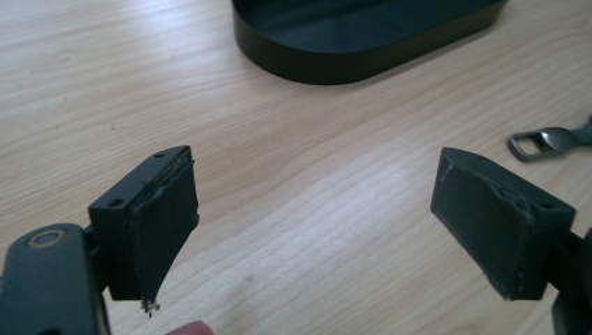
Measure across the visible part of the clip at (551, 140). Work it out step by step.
True size ≈ 2.0 cm
Endpoints: (548, 128), (555, 155)
Apparent size = √((555 - 548)² + (155 - 128)²) = 28 px
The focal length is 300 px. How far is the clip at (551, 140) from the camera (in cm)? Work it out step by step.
Depth = focal length × true size / apparent size = 300 × 2.0 / 28 = 21.4 cm
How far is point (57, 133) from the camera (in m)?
0.198
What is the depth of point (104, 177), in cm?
18.2
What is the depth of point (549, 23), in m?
0.308
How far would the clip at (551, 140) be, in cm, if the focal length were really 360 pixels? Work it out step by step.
Depth = focal length × true size / apparent size = 360 × 2.0 / 28 = 25.7 cm
